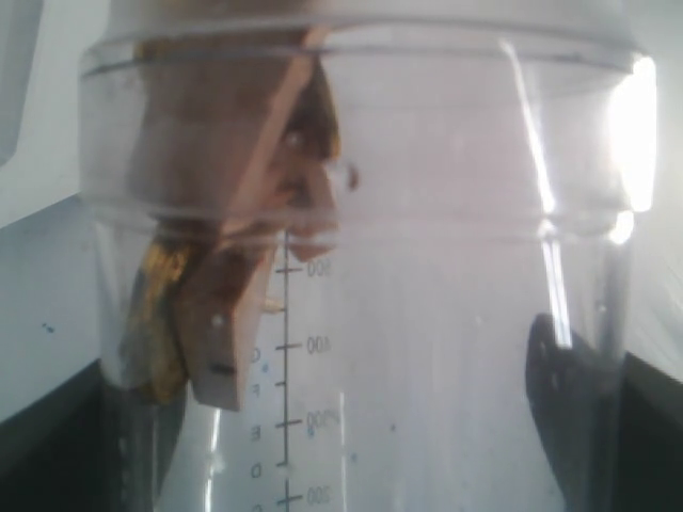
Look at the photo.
the surface at (78,132) to the surface at (48,272) straight line:
17 centimetres
less depth (the surface at (80,177) vs the surface at (78,132)):
the surface at (78,132)
camera depth of the surface at (35,273):
50 centimetres
depth reading for the surface at (62,296):
50 centimetres
the surface at (38,323) to the surface at (35,273) dist:
5 centimetres
